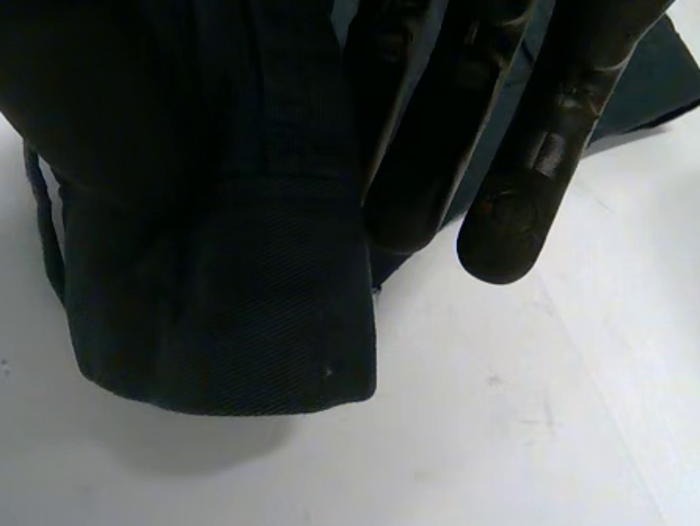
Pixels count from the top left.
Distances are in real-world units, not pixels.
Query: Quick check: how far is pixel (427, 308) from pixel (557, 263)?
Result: Around 7.9 centimetres.
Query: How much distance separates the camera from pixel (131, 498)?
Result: Around 13.0 centimetres.
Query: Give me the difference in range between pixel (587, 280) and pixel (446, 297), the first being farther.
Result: Around 5.1 centimetres.
